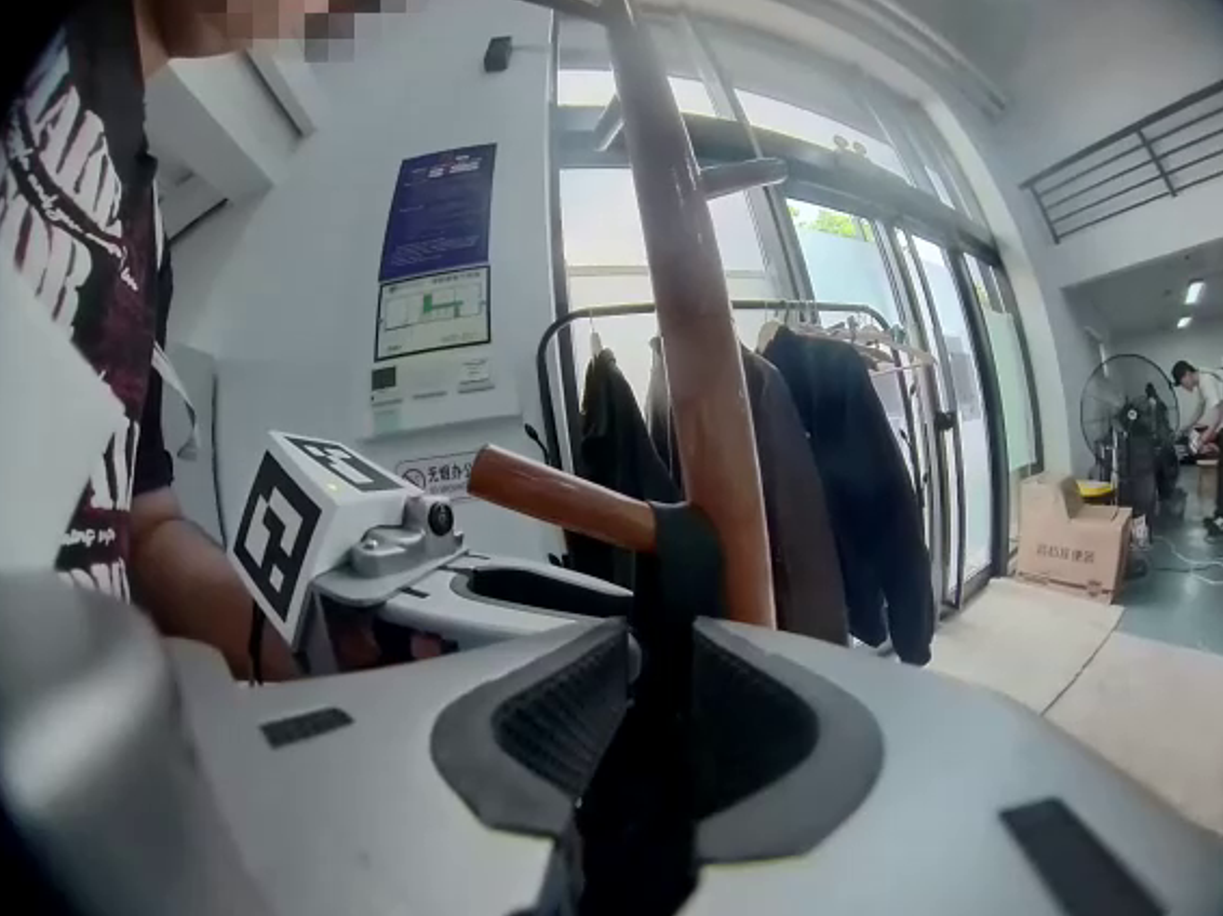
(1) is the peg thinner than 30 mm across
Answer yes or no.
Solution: yes
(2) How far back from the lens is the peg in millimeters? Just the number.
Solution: 101
